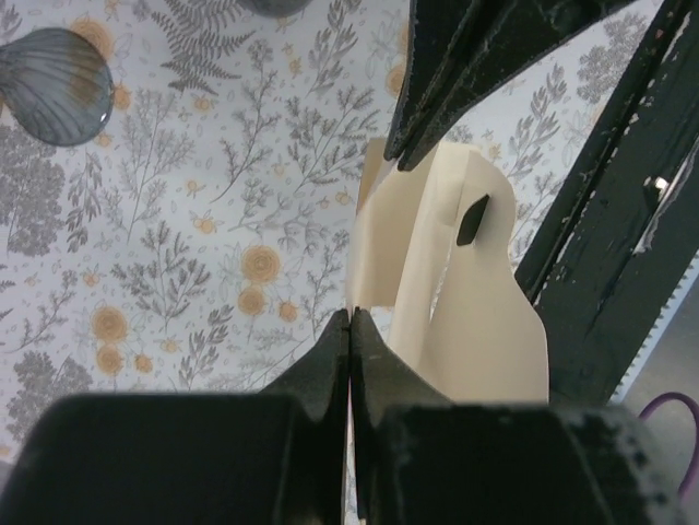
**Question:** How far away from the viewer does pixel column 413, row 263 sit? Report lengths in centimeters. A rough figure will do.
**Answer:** About 19 centimeters.

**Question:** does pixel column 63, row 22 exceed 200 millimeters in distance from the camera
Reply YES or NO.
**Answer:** YES.

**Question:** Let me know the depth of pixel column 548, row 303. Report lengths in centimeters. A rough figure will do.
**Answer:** About 42 centimeters.

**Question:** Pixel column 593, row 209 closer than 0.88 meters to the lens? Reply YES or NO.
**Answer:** YES.

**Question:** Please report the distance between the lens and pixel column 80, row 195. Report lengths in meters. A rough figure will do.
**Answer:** About 0.43 meters.

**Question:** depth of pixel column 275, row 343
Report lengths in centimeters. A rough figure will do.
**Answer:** About 45 centimeters.

